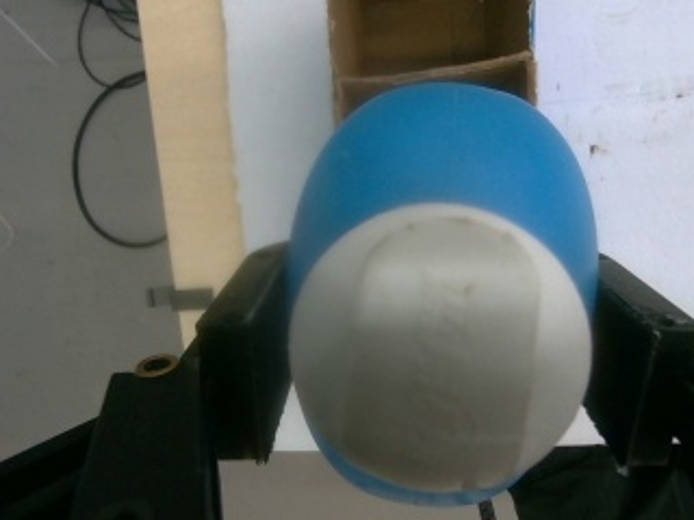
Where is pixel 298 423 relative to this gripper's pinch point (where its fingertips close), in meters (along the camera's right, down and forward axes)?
(-0.062, 0.146, 0.329)

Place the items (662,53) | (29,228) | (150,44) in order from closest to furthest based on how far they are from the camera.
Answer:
(662,53) < (150,44) < (29,228)

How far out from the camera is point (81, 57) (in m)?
1.103

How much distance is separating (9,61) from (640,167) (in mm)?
1335

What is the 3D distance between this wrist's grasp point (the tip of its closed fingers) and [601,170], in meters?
0.326

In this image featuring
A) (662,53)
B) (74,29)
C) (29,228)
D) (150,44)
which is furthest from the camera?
(29,228)

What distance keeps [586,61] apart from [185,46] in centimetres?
33.9

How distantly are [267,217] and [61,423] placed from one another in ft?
3.825

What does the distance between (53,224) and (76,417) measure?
499 mm

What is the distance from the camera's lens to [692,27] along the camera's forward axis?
0.341 m

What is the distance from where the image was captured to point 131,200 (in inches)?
44.64

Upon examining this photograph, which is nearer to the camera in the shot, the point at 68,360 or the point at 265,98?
the point at 265,98

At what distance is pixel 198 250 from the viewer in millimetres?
452

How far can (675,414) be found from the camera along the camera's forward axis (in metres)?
0.073

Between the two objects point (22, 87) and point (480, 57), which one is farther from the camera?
point (22, 87)

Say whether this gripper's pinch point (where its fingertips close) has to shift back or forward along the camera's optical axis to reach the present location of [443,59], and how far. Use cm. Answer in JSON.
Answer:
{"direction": "forward", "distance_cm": 25.7}

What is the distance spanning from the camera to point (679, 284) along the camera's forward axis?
36.7cm

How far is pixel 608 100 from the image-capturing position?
358mm

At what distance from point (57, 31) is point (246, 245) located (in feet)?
3.328

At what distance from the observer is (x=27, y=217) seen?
1.184 m

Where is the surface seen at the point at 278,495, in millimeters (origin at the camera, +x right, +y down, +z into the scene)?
(-165, 577, 1158)

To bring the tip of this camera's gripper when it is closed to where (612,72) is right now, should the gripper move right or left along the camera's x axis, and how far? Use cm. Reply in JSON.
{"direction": "right", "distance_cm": 19.2}

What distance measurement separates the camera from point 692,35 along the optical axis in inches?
13.45

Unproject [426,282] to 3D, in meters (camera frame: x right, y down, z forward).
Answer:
(0.011, 0.003, 0.066)

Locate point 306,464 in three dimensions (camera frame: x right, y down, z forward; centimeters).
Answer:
(-9.4, 49.2, 113.3)

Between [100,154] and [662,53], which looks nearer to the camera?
[662,53]

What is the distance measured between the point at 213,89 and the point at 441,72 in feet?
0.869
